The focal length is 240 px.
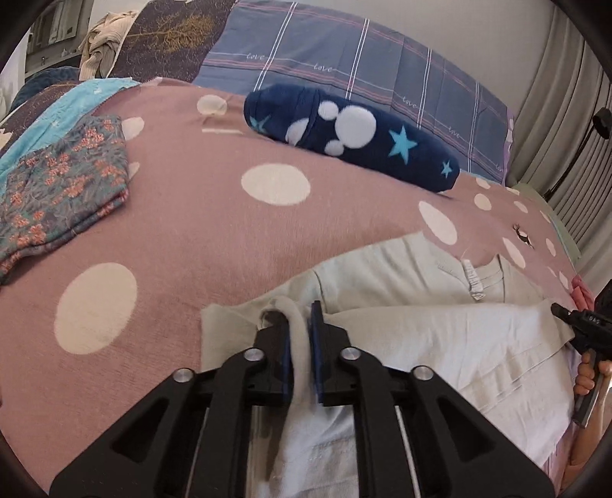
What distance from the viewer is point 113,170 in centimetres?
17.4

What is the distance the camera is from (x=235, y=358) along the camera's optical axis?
0.077 m

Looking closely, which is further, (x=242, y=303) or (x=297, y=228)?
(x=297, y=228)

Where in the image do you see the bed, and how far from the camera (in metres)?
(183, 237), 0.156 metres

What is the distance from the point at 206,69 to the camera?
610 mm

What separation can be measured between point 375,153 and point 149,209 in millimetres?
303

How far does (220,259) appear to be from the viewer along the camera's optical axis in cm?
15.2

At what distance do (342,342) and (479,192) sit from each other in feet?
2.669

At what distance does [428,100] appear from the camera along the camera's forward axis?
0.730 m

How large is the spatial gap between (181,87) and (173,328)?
0.552 metres

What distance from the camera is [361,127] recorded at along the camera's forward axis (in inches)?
11.92

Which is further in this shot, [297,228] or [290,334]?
[297,228]

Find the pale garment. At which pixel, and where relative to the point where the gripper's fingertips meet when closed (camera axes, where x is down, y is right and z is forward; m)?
(401, 344), offset (0.025, 0.063, 0.002)

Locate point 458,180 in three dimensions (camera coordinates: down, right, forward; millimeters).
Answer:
(-235, 521, 649)

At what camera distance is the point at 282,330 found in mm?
101

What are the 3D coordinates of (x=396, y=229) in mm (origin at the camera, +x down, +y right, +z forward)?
(-21, 93, 224)

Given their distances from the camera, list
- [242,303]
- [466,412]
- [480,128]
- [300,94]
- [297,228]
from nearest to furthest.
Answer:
[466,412]
[242,303]
[297,228]
[300,94]
[480,128]

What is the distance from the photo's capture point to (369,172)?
12.23 inches

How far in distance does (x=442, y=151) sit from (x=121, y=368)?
1.554ft
